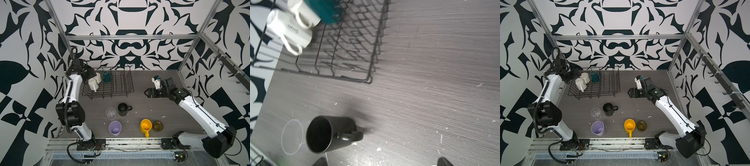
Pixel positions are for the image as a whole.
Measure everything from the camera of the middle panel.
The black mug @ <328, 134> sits 0.348 m from the camera.
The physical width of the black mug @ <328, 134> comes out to 0.076 m.
